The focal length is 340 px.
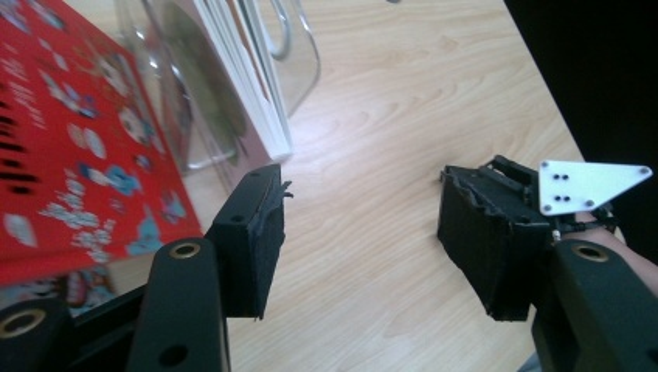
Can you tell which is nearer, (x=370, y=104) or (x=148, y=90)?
(x=148, y=90)

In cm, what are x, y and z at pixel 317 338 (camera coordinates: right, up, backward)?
(-1.1, -14.1, -31.0)

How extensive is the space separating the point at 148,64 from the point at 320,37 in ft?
0.626

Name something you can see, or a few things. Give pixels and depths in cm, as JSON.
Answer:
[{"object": "red book", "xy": [70, 132], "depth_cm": 16.8}]

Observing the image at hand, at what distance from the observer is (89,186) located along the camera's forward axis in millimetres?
163

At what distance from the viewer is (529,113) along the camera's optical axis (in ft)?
1.761

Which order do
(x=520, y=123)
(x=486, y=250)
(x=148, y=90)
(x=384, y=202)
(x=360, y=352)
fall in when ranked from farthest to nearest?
(x=520, y=123), (x=384, y=202), (x=360, y=352), (x=148, y=90), (x=486, y=250)

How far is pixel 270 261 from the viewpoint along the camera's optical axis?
0.088 metres

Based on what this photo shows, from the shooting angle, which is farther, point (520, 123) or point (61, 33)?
point (520, 123)

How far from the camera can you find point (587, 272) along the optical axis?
0.062 meters

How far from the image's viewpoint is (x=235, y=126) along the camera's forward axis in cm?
21.7

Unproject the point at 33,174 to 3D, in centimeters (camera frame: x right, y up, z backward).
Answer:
(-11.7, 0.5, -13.3)

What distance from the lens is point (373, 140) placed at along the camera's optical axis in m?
0.392

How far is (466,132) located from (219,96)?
35.8cm

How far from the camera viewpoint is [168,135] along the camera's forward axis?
297 mm

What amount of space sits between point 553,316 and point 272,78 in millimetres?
182

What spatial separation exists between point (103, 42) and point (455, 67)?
430mm

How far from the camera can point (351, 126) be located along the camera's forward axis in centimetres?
38.5
